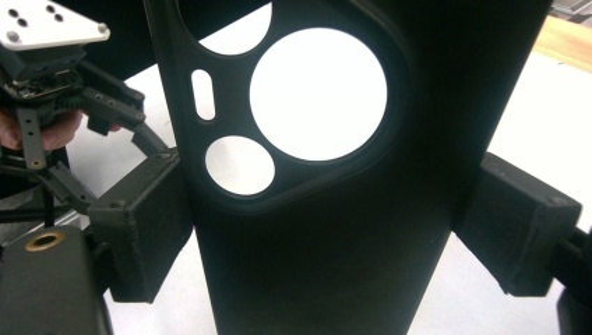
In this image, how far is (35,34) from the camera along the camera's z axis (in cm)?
19.4

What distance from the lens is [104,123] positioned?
266mm

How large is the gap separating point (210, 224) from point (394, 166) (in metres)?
0.05

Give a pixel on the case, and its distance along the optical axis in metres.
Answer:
[362,231], 0.086 metres

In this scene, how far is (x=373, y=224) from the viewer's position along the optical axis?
3.34 inches

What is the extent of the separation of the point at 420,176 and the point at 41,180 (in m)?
0.25

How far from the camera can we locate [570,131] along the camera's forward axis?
0.26 m

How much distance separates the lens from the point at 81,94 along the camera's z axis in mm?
240

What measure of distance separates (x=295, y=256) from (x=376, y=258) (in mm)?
24

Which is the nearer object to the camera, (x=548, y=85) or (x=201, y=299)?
(x=201, y=299)

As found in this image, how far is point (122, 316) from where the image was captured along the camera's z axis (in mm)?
250

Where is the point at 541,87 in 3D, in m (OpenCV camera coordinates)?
(0.239, -0.078, 0.293)

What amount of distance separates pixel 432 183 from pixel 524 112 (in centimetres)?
27.5

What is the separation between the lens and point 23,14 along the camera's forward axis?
0.19 m

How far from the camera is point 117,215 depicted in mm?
64

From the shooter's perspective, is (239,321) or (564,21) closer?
(239,321)

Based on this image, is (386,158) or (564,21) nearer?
(386,158)

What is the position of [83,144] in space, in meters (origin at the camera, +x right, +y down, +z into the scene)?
(-0.283, -0.030, 0.401)
